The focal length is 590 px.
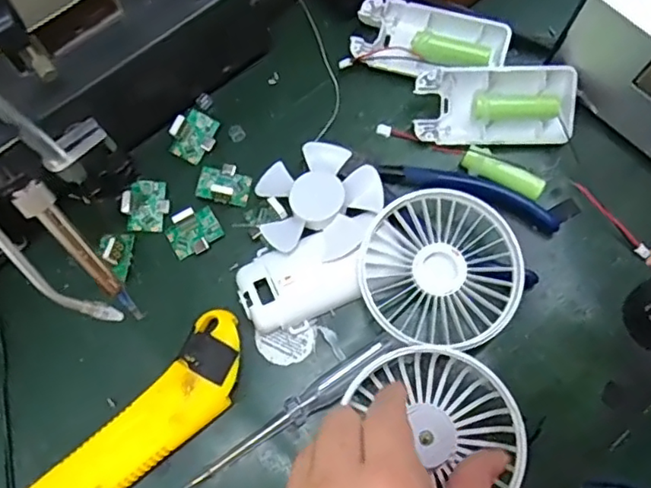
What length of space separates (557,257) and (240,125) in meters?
0.206

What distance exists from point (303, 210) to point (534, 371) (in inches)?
6.09

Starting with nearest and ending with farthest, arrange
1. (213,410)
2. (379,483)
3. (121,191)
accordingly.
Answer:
(379,483) < (213,410) < (121,191)

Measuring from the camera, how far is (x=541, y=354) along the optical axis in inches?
12.80

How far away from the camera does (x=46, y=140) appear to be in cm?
28.7

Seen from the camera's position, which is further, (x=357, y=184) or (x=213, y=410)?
(x=357, y=184)

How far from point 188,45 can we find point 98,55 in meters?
0.064

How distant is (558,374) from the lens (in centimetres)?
32.3

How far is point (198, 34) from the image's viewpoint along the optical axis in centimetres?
35.2

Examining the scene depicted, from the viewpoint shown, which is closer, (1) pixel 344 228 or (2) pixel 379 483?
(2) pixel 379 483

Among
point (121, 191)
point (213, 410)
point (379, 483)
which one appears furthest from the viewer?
point (121, 191)

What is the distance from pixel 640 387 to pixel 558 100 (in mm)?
170

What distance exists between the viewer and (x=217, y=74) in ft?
1.197

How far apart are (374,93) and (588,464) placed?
247 mm

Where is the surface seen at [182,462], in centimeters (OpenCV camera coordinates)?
(-7.6, 11.6, 31.1)

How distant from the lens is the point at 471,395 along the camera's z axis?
0.312 m

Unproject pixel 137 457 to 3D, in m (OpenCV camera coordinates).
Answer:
(-0.095, 0.108, 0.295)

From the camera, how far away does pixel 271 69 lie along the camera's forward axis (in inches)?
14.91

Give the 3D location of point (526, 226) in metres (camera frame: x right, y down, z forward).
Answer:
(0.120, -0.011, 0.349)

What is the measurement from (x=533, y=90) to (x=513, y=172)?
0.184 feet

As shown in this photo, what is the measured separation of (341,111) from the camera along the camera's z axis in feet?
1.210

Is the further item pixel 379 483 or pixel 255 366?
pixel 255 366

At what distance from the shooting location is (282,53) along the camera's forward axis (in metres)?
0.381
